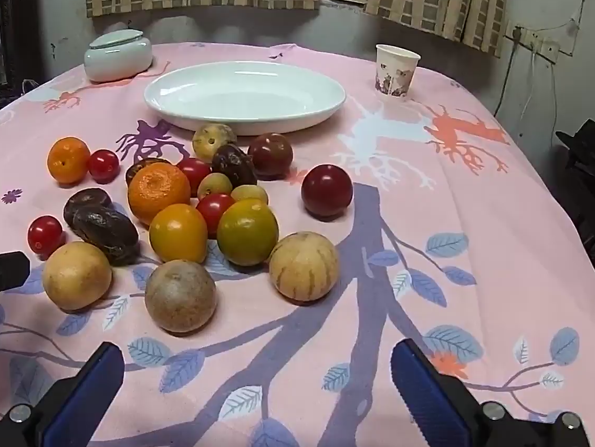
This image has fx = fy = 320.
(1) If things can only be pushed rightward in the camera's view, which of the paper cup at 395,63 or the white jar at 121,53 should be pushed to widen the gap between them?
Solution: the paper cup
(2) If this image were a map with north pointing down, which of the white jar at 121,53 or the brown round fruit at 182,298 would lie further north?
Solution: the brown round fruit
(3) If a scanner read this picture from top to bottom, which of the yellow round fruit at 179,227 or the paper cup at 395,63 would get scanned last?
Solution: the yellow round fruit
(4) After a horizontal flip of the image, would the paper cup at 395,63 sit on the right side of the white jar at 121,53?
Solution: no
